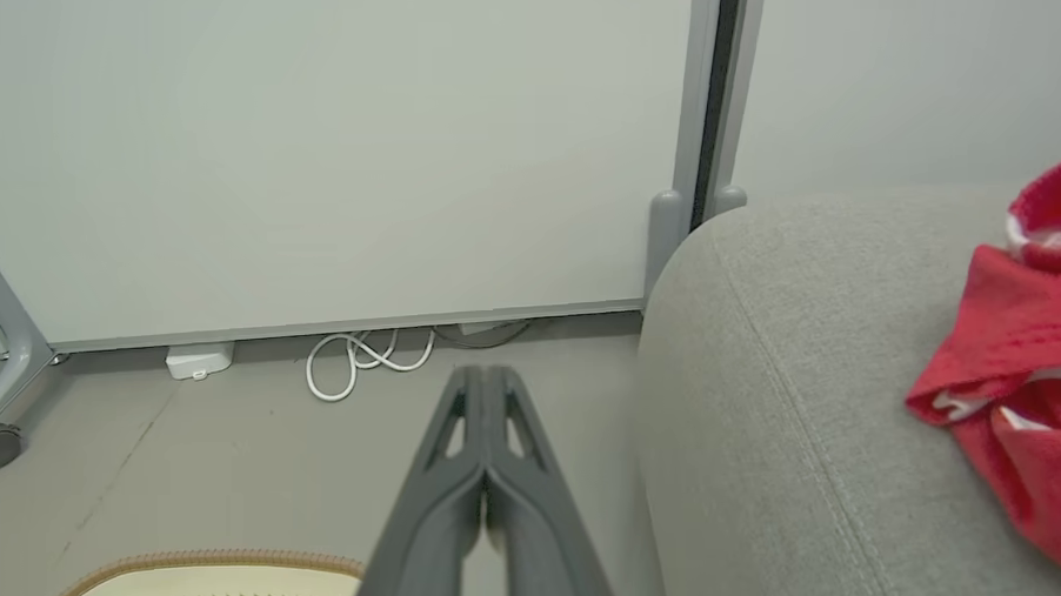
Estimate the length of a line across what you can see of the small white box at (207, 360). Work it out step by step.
True size: about 9.5 cm
Edges: (167, 363), (231, 359)
Size in the image = sqrt((231 - 167)^2 + (363 - 359)^2) = 64 px
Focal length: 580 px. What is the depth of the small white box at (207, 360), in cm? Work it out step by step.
Depth = focal length * true size / size in the image = 580 * 9.5 / 64 = 86.1 cm
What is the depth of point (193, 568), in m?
0.460
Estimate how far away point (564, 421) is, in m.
0.763
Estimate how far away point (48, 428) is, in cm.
84.3
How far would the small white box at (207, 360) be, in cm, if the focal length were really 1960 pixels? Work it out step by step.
Depth = focal length * true size / size in the image = 1960 * 9.5 / 64 = 290.9 cm
